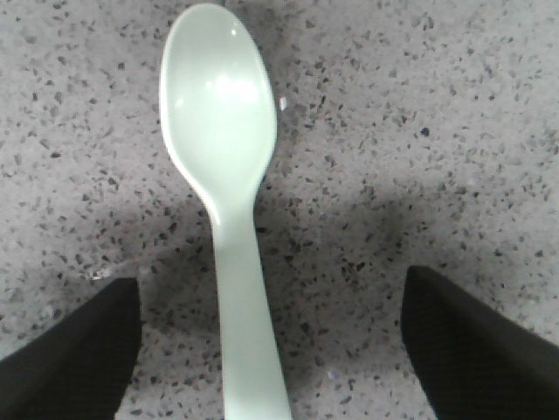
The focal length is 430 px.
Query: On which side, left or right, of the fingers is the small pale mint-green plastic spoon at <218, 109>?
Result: left
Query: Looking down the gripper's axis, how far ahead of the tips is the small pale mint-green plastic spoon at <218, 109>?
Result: roughly 0.023 m
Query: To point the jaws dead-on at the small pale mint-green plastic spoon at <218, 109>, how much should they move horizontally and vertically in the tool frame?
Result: 0.015 m left, 0.048 m up
